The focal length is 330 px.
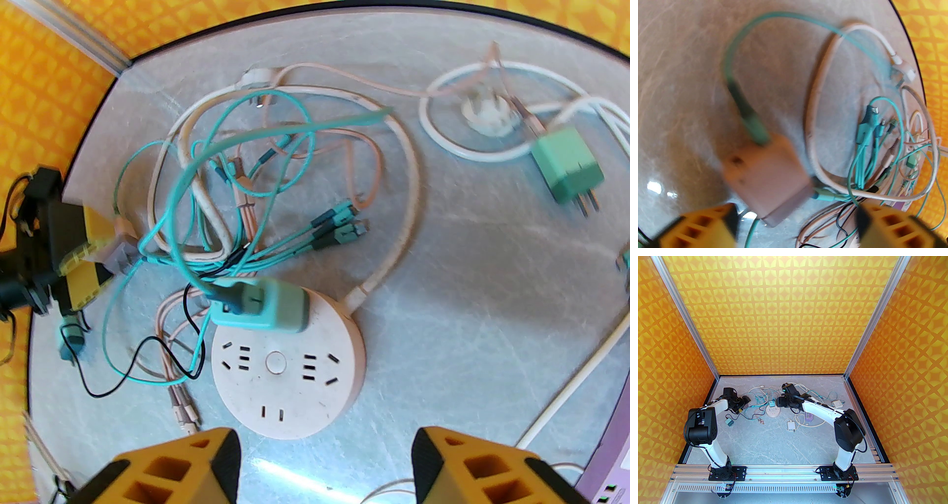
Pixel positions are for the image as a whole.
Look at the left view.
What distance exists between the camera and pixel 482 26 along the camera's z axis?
0.724 ft

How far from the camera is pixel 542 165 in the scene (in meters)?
0.177

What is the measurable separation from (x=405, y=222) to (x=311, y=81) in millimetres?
167

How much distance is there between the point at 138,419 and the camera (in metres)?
0.267

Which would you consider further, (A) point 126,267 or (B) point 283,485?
(A) point 126,267

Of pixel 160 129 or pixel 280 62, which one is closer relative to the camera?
pixel 280 62

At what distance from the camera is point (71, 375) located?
32.4cm

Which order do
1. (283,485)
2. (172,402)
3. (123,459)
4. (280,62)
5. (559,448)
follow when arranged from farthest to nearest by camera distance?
(280,62)
(172,402)
(283,485)
(559,448)
(123,459)

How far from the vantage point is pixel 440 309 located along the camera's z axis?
19.7 centimetres

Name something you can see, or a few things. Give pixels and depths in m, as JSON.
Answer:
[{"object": "round white socket", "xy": [288, 379], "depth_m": 0.192}, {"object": "teal plug", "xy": [260, 305], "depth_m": 0.160}, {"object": "blurred pale pink plug block", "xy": [120, 246], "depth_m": 0.284}, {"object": "green pronged adapter", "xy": [568, 165], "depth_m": 0.155}]

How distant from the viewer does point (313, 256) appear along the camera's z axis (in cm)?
23.4

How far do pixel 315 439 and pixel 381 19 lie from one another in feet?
1.288

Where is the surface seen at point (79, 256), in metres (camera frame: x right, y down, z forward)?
(-0.187, -0.012, 0.207)

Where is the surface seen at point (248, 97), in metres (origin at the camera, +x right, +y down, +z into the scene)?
(-0.066, -0.166, 0.278)

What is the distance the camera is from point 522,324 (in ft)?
0.577

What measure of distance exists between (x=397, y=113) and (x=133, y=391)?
0.352m

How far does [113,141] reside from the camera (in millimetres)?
381

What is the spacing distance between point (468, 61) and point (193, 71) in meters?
0.329
